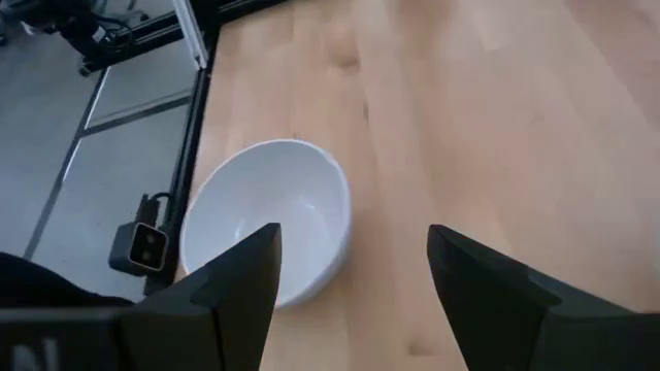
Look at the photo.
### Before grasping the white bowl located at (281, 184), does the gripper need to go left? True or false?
True.

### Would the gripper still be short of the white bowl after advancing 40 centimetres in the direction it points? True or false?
False.

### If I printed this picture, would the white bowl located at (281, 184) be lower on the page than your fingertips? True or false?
False.

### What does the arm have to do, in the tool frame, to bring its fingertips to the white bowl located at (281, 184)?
Left 5.8 centimetres, down 6.0 centimetres, forward 20.9 centimetres.

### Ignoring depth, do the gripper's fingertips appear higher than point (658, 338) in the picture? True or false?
True.

